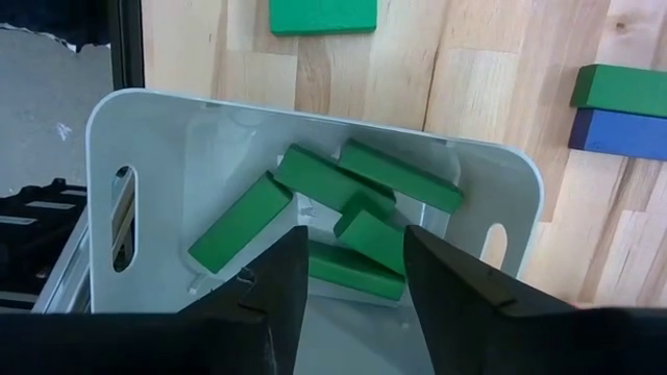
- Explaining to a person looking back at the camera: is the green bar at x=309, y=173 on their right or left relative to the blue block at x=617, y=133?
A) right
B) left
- A
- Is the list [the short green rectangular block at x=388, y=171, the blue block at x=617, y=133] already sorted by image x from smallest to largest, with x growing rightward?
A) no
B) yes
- B
